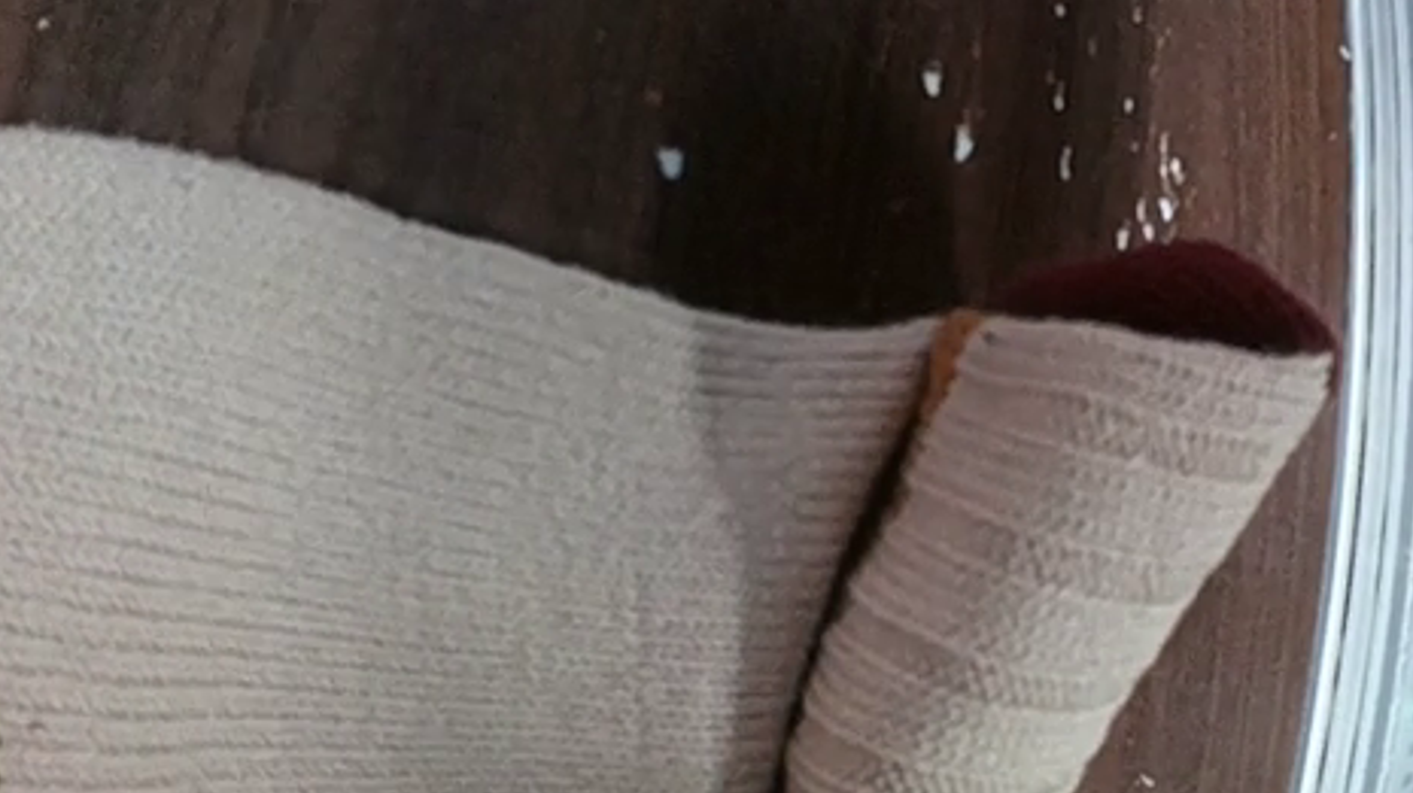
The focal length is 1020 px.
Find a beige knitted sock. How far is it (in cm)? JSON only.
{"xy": [1092, 460], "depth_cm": 7.7}
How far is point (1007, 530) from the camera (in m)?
0.079
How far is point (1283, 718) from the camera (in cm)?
21.1
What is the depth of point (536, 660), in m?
0.079
